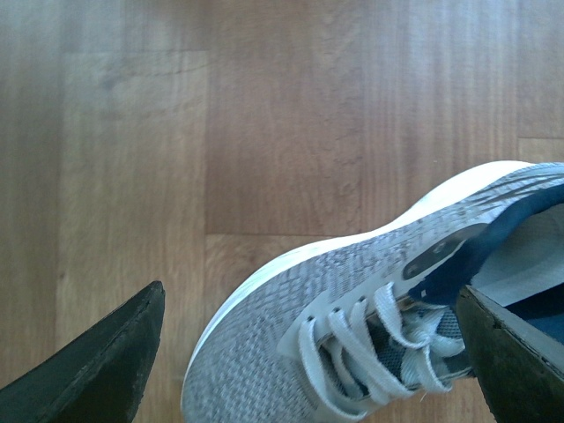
Prompt: Please tell me the depth of the spot at (x=213, y=315) as seen from the camera. Measure in cm. Use a full sentence.
Response: The picture puts the spot at (x=213, y=315) at a depth of 23.3 centimeters.

Prompt: Tell me how far into the scene the spot at (x=490, y=139) sits, measured from the camera. Measure in cm. Use a full sentence.
Response: Along the camera's viewing axis, the spot at (x=490, y=139) is 23.4 centimeters out.

Prompt: How much is the distance from the spot at (x=291, y=16) to the spot at (x=467, y=19)? Measure in cm. Use a full sentence.
Response: The spot at (x=291, y=16) and the spot at (x=467, y=19) are 12.0 centimeters apart.

Prompt: What depth does the camera see the spot at (x=174, y=365) at? Measure in cm. Use a full sentence.
Response: The camera sees the spot at (x=174, y=365) at a depth of 23.2 centimeters.

